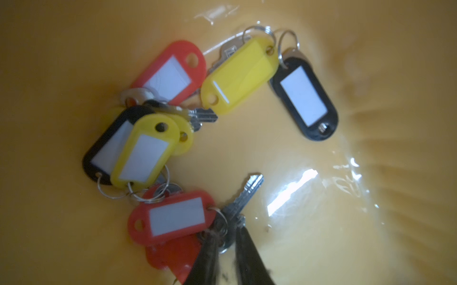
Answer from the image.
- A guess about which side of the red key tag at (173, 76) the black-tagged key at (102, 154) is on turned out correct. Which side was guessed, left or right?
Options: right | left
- left
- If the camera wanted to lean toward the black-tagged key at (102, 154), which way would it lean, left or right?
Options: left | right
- left
